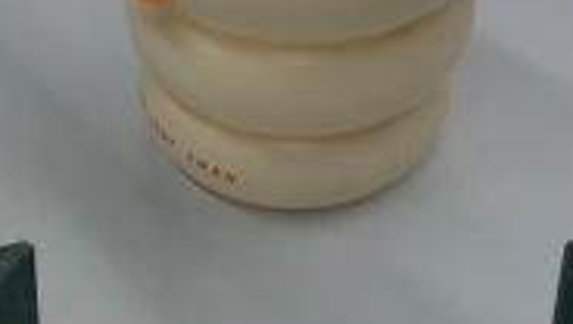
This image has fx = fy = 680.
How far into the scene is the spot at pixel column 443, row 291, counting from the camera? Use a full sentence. The spot at pixel column 443, row 291 appears at a camera distance of 20.2 centimeters.
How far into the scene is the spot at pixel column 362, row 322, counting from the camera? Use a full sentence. The spot at pixel column 362, row 322 appears at a camera distance of 19.4 centimeters.
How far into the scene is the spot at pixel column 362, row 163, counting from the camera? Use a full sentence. The spot at pixel column 362, row 163 appears at a camera distance of 20.1 centimeters.
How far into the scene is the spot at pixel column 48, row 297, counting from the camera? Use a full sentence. The spot at pixel column 48, row 297 appears at a camera distance of 19.6 centimeters.
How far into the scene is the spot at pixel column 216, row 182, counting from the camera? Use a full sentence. The spot at pixel column 216, row 182 appears at a camera distance of 20.6 centimeters.
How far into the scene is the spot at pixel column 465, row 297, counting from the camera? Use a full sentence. The spot at pixel column 465, row 297 appears at a camera distance of 20.1 centimeters.
